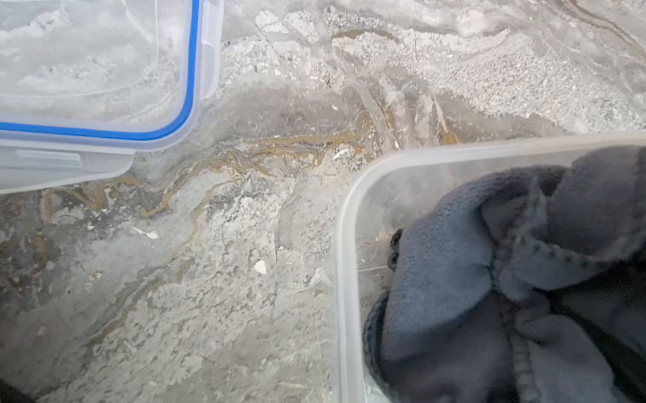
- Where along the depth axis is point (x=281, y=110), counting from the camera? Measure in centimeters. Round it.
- 18 cm.
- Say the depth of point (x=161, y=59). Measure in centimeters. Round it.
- 18 cm.
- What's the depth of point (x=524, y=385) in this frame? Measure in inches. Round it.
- 4 in.
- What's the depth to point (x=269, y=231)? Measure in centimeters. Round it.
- 17 cm.
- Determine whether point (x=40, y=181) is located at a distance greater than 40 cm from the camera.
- No.
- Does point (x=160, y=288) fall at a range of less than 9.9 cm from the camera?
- No.
